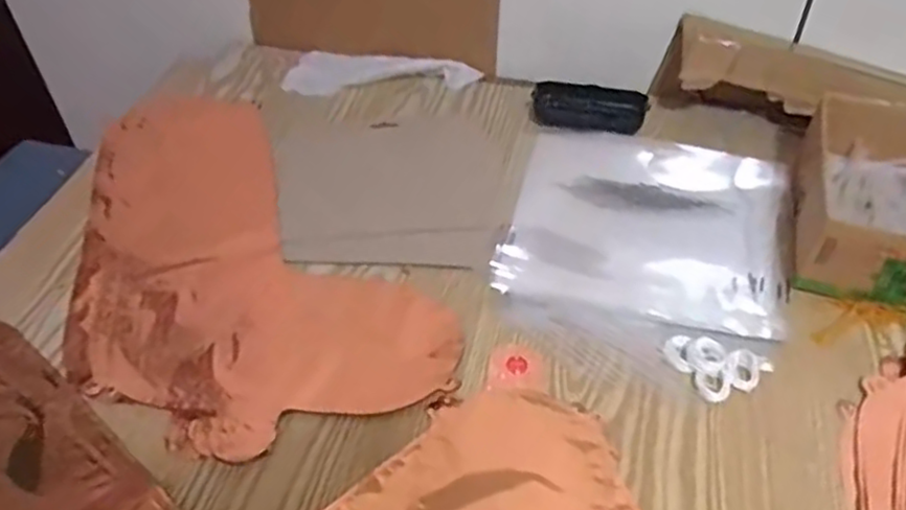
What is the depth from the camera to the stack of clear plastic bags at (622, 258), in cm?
59.5
